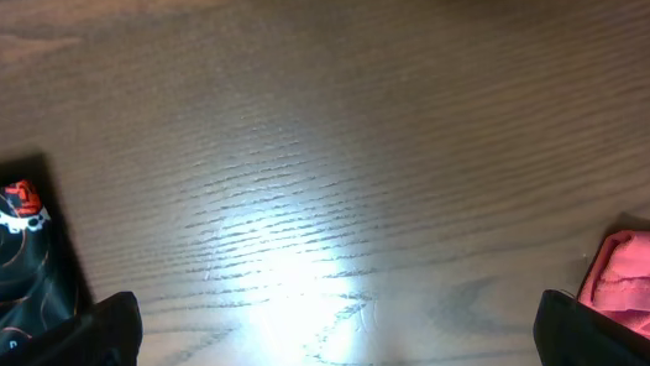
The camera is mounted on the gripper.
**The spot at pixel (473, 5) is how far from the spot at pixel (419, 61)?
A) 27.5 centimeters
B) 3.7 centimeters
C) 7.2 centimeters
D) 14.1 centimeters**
B

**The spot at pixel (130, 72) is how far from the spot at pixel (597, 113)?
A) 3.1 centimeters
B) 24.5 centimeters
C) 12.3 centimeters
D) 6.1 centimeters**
B

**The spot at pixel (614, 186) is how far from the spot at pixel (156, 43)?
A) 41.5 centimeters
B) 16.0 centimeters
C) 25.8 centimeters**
C

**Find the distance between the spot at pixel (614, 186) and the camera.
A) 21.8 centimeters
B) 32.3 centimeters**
A

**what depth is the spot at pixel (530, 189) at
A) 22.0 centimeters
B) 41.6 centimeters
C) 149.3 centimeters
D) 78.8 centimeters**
A

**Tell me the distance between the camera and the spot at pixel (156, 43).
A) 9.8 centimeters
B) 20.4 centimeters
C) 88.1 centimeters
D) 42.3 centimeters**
B

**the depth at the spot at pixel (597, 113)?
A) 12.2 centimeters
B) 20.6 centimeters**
B

